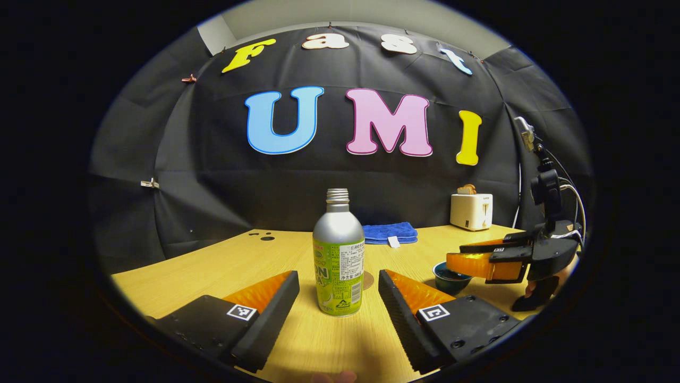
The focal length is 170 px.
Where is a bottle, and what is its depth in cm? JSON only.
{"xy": [338, 230], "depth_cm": 17.9}
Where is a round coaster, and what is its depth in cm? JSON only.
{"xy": [369, 277], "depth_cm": 30.2}
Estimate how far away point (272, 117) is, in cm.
54.9
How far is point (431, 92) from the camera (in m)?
0.57
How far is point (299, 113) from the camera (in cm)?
55.3
